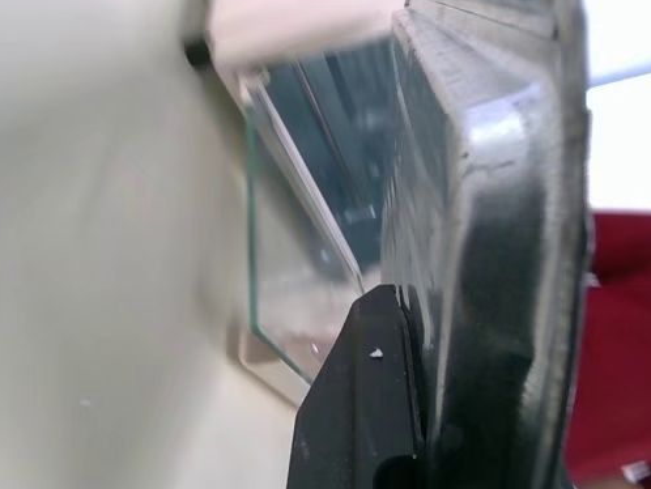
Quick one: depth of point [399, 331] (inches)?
About 2.9in.
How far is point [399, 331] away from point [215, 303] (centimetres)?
The distance is about 18.9cm.
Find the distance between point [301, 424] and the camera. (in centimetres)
Its depth is about 6.4cm.
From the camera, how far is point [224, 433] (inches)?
Somewhere near 9.2in.
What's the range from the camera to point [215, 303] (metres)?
Maybe 0.250m.
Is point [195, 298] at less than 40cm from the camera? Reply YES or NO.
YES.
